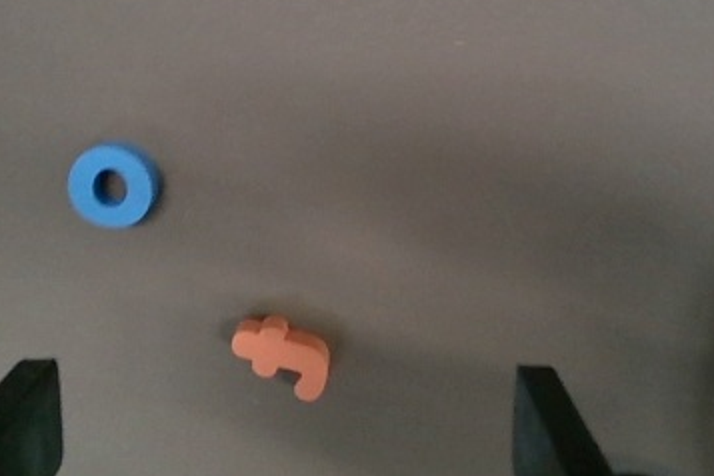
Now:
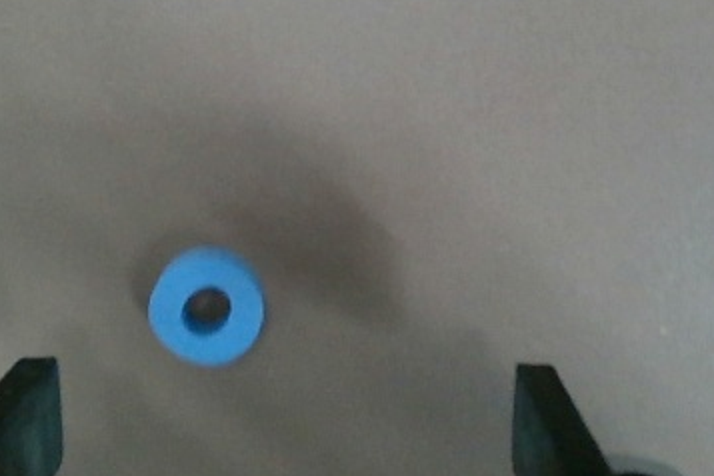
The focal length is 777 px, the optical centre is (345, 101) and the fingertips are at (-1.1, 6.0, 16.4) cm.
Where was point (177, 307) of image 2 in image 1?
[86, 193]
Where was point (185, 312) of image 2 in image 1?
[95, 190]
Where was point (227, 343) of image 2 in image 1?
[132, 207]
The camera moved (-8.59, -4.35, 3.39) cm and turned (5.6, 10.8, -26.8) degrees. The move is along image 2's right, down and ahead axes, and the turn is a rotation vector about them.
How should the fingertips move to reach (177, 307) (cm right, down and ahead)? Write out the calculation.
Same point in image 1: (86, 193)
Lens distortion: small
Corrected for the turn = (86, 193) rotated by (-5.6, -10.8, 26.8) degrees = (-122, 104)
Parallax in x = -122 - 177 = -299 px
Pixels from centre = -122 - 345 = -467 px
Depth = (focal length · move right - pixels from centre · move ahead) / parallax = (777 · (-8.59) - (-467) · 3.39) / (-299) = (-6674.43 - (-1583.13)) / (-299) = -5091.3 / (-299) = 17.0 cm
Right of the camera = (x - centre x) · depth / focal length = (177 - 345) · 17.0 / 777 = -3.7 cm
Down from the camera = (y - centre y) · depth / focal length = (307 - 101) · 17.0 / 777 = 4.5 cm
From the fingertips = (right, down, depth) - fingertips = (-3.7, 4.5, 17.0) - (-1.1, 6.0, 16.4) = (-2.6, -1.5, 0.6) cm
Between the fingers? maybe
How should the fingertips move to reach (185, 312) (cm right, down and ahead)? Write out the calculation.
Same point in image 1: (95, 190)
Lens distortion: small
Corrected for the turn = (95, 190) rotated by (-5.6, -10.8, 26.8) degrees = (-111, 105)
Parallax in x = -111 - 185 = -296 px
Pixels from centre = -111 - 345 = -456 px
Depth = (focal length · move right - pixels from centre · move ahead) / parallax = (777 · (-8.59) - (-456) · 3.39) / (-296) = (-6674.43 - (-1545.84)) / (-296) = -5128.59 / (-296) = 17.3 cm
Right of the camera = (x - centre x) · depth / focal length = (185 - 345) · 17.3 / 777 = -3.6 cm
Down from the camera = (y - centre y) · depth / focal length = (312 - 101) · 17.3 / 777 = 4.7 cm
From the fingertips = (right, down, depth) - fingertips = (-3.6, 4.7, 17.3) - (-1.1, 6.0, 16.4) = (-2.5, -1.3, 0.9) cm
Between the fingers? maybe
